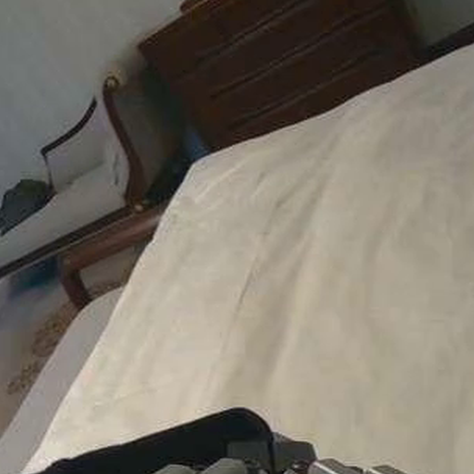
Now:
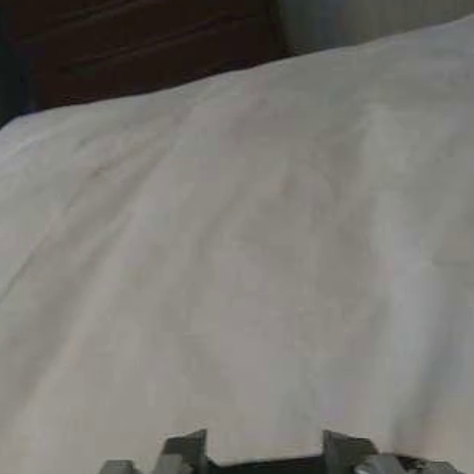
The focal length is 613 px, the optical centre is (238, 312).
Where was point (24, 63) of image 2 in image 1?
[181, 98]
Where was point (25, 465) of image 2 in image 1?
[283, 408]
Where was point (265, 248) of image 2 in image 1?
[415, 250]
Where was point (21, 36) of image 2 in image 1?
[176, 76]
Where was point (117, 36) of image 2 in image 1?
[257, 56]
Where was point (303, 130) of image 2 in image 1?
[434, 145]
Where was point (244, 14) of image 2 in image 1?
[369, 9]
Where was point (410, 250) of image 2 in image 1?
out of view
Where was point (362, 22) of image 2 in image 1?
out of view
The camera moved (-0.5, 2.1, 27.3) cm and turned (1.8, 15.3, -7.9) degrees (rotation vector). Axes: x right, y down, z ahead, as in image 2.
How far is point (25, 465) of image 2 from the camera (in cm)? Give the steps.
Same point in image 1: (283, 408)
Lens distortion: small
With the camera's turn undone = (283, 408) rotated by (-1.8, -15.3, 7.9) degrees = (103, 424)
Shift in x = 103 − 25 = 78 px
Pixels from centre = 103 − 238 = -135 px
Depth = (focal length × move right − pixels from centre × move ahead) ÷ shift = (613 × (-0.5) − (-135) × 27.3) ÷ 78 = (-306.5 − (-3685.5)) ÷ 78 = 3379 ÷ 78 = 43.3 cm
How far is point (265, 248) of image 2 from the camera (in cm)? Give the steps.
Same point in image 1: (415, 250)
Lens distortion: small
With the camera's turn undone = (415, 250) rotated by (-1.8, -15.3, 7.9) degrees = (252, 284)
Shift in y = 284 − 248 = 36 px
Pixels from centre = 284 − 312 = -28 px
Depth = (focal length × move down − pixels from centre × move ahead) ÷ shift = (613 × 2.1 − (-28) × 27.3) ÷ 36 = (1287.3 − (-764.4)) ÷ 36 = 2051.7 ÷ 36 = 57.0 cm
